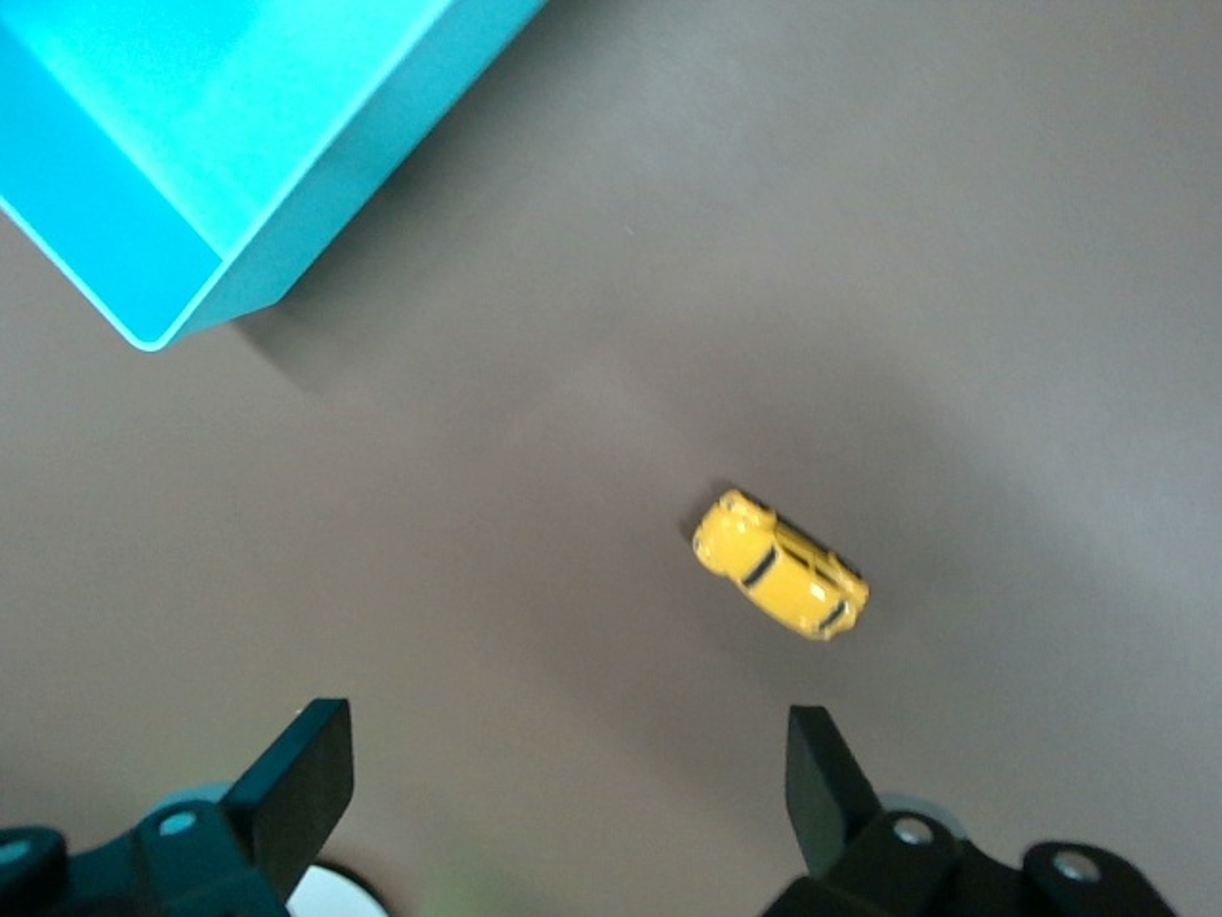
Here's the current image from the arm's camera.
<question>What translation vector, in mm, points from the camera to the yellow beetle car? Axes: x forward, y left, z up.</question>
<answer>[417, -93, -56]</answer>
